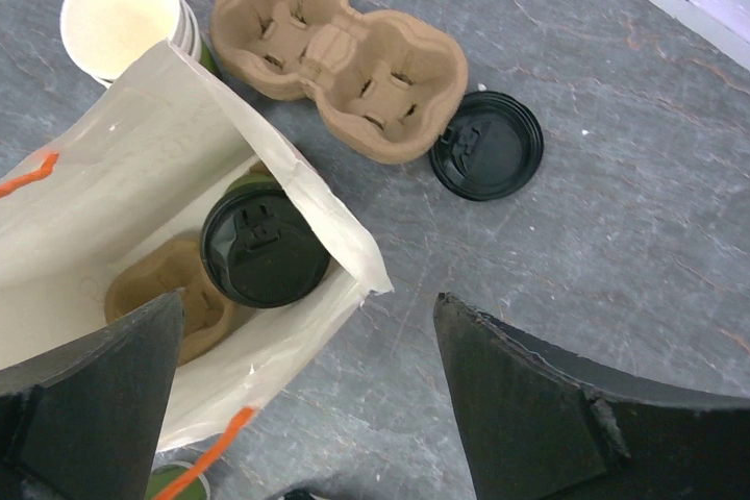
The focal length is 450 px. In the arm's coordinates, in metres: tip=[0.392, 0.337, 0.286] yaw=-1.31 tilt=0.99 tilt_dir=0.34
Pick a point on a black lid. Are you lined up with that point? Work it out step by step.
Black lid: pixel (484, 155)
Going straight down, the gripper lands at: (347, 297)
Error right in the image ≈ 0.122 m
Error up in the image ≈ 0.123 m
Image right, in the arm's axes = (cos(yaw), sin(yaw)) = (cos(-1.31), sin(-1.31)) = (0.258, -0.966)
Image up, in the arm's axes = (-sin(yaw), cos(yaw)) = (0.966, 0.258)
Move = error right · image right + error up · image up = 0.122 · (0.258, -0.966) + 0.123 · (0.966, 0.258) = (0.150, -0.086) m
Goal = tip + move = (0.392, 0.337) + (0.150, -0.086) = (0.542, 0.251) m
Distance to move = √(0.150² + (-0.086)²) = 0.173 m
Lined up (within 0.02 m)? 0.173 ≥ 0.02, so no
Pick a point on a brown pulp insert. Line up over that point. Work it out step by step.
Brown pulp insert: pixel (377, 65)
Going straight down, the gripper lands at: (347, 297)
Error right in the image ≈ 0.031 m
Error up in the image ≈ 0.201 m
Image right, in the arm's axes = (cos(yaw), sin(yaw)) = (cos(-1.31), sin(-1.31)) = (0.258, -0.966)
Image up, in the arm's axes = (-sin(yaw), cos(yaw)) = (0.966, 0.258)
Move = error right · image right + error up · image up = 0.031 · (0.258, -0.966) + 0.201 · (0.966, 0.258) = (0.202, 0.022) m
Goal = tip + move = (0.392, 0.337) + (0.202, 0.022) = (0.594, 0.359) m
Distance to move = √(0.202² + 0.022²) = 0.203 m
Lined up already (within 0.02 m)? 0.203 ≥ 0.02, so no
